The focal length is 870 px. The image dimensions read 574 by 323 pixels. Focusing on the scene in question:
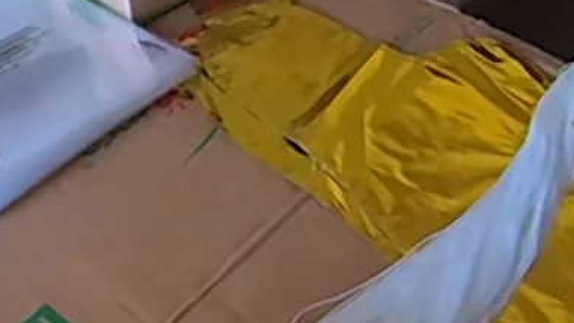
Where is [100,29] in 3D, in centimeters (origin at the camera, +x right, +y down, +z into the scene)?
(-14.8, -10.5, 67.2)

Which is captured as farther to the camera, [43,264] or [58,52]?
[58,52]

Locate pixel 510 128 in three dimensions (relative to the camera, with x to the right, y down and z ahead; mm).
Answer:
(158, -24, 623)

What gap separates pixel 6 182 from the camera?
0.555 m

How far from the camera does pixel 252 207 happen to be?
549 millimetres

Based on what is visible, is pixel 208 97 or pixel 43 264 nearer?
pixel 43 264

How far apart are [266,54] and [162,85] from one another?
8.9 centimetres

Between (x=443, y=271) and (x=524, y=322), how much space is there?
0.181ft

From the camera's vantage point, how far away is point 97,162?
1.892 feet

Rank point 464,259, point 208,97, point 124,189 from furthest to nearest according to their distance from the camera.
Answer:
point 208,97
point 124,189
point 464,259

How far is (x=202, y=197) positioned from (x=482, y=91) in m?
0.223

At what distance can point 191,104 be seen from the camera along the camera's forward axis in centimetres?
61.3

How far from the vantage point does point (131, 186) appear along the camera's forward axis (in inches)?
22.10

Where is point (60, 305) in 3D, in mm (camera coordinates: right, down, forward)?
(-130, 83, 495)

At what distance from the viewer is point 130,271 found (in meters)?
0.511

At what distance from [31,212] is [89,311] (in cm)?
8.9

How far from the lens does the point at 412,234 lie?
54.7 cm

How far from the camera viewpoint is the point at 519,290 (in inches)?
20.42

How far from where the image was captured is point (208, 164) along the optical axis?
577 mm

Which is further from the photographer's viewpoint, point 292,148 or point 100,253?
point 292,148

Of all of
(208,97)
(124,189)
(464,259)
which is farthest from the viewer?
(208,97)

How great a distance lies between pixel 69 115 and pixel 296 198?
0.176 meters

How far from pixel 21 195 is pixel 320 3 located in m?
0.317
